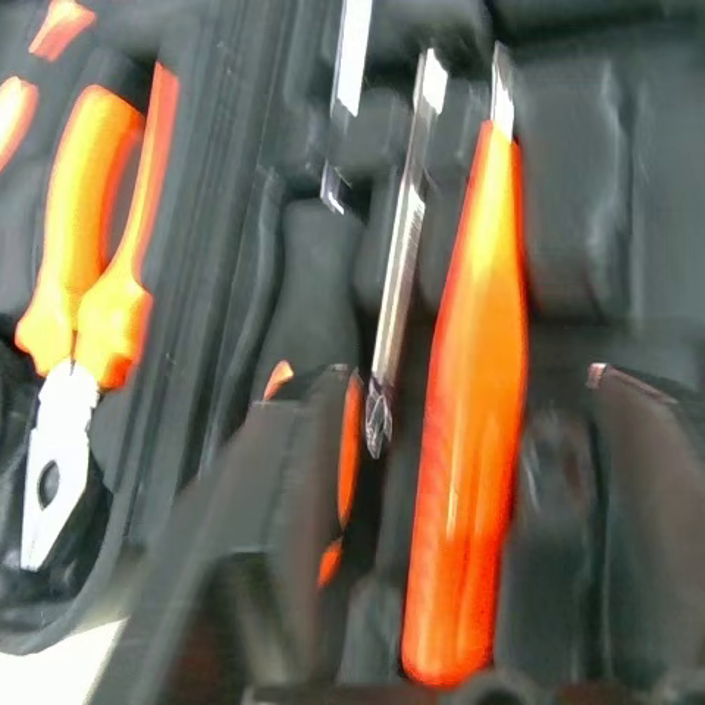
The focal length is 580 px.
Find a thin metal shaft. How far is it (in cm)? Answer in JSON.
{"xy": [431, 74], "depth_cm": 13.0}
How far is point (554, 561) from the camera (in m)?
0.10
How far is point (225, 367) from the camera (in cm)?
12.5
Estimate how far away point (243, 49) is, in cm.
14.4
